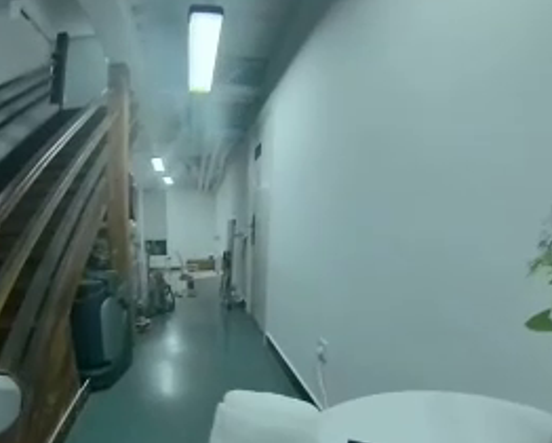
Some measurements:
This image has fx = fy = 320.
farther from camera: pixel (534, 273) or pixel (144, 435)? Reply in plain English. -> Pixel (144, 435) is deeper.
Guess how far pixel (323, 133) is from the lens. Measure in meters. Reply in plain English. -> 1.66 m from the camera.
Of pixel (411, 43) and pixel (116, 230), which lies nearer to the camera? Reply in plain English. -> It looks like pixel (411, 43) is nearer.
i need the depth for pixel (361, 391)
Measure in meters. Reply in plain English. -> Maybe 1.06 m.
